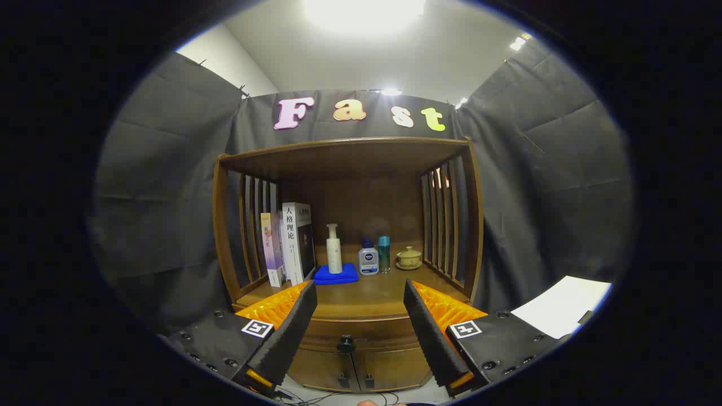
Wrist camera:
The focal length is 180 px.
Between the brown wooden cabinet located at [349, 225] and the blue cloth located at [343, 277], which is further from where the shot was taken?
brown wooden cabinet
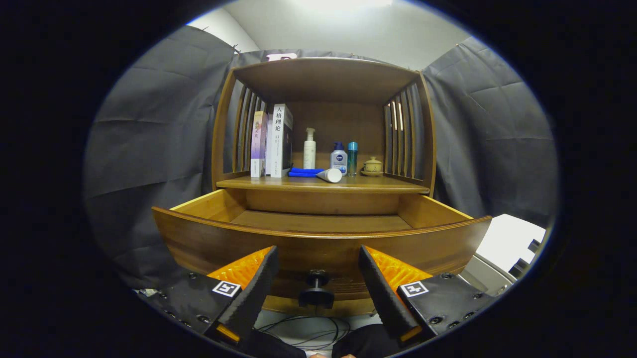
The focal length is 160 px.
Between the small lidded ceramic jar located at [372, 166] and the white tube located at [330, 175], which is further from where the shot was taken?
small lidded ceramic jar
